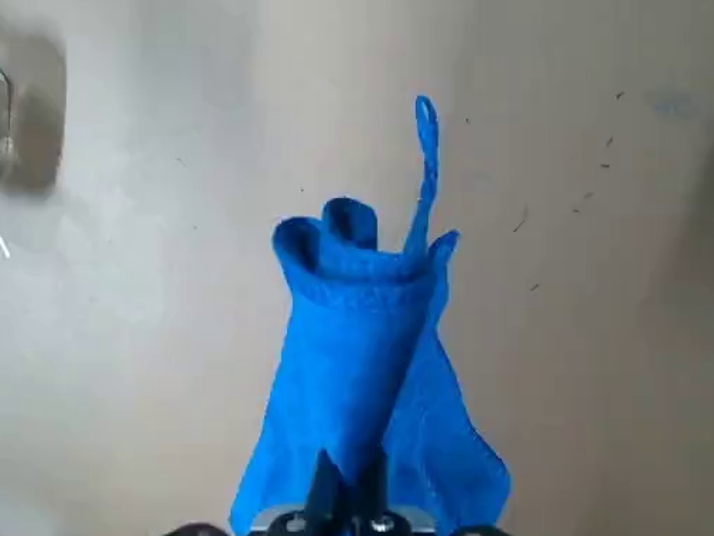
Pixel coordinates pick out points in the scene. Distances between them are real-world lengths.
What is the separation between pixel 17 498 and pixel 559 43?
72.8 centimetres

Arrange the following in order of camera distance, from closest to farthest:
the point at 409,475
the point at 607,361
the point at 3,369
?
the point at 409,475 → the point at 607,361 → the point at 3,369

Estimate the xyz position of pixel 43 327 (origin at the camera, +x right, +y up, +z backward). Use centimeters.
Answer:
(-32.0, -6.1, -57.2)

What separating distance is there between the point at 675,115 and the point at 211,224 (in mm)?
408

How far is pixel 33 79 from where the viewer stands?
51.3 centimetres

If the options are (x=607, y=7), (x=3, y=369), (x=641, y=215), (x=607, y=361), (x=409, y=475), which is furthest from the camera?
(x=3, y=369)

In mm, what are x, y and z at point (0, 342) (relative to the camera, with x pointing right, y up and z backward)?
(-371, -79, -584)

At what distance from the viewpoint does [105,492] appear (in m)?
0.607

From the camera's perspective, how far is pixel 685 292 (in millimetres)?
457

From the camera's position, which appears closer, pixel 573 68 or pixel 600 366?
pixel 573 68

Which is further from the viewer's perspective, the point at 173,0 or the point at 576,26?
the point at 173,0

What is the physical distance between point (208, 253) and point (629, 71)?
1.299 feet

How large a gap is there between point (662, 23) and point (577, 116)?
0.299ft

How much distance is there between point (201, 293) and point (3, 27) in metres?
0.290

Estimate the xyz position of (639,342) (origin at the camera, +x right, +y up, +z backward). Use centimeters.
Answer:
(25.3, -6.7, -47.4)

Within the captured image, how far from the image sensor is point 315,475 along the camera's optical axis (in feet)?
0.436

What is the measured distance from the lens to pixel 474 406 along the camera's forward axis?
51.4 centimetres

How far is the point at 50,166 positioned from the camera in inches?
20.86

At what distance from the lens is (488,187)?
46.6cm

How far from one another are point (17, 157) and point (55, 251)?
93mm

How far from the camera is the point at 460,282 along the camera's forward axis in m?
0.488

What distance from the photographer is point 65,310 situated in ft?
1.845

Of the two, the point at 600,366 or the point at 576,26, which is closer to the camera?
the point at 576,26
